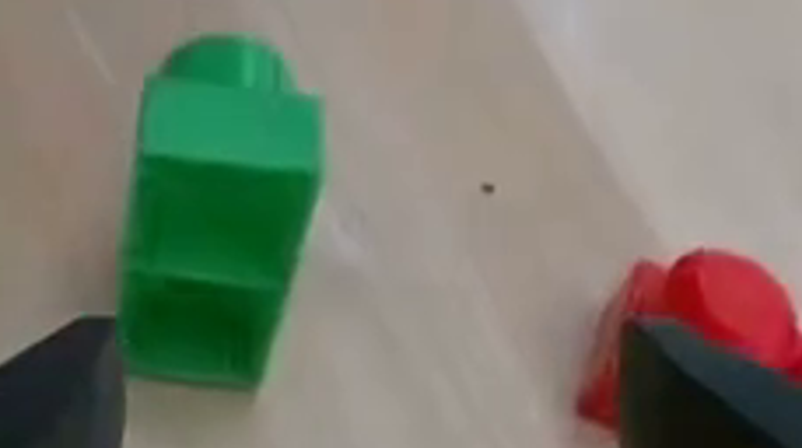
(1) Which way sideways should the large green block near (x=229, y=162) move so that it sits halfway across the photo horizontally?
Solution: right
(2) In this gripper camera view, is the large green block near (x=229, y=162) narrow enough to fit between fingers that open to 0.8 inches? (Y/N)
Solution: N
